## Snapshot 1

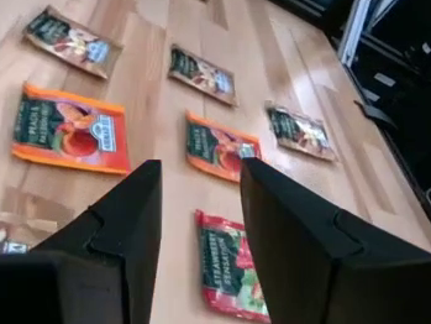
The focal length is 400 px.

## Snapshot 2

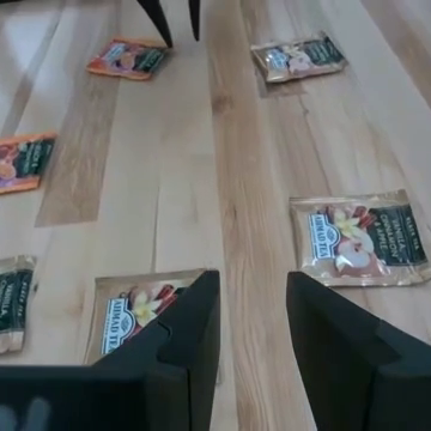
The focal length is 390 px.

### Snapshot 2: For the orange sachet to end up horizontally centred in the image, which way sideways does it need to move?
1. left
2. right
2. right

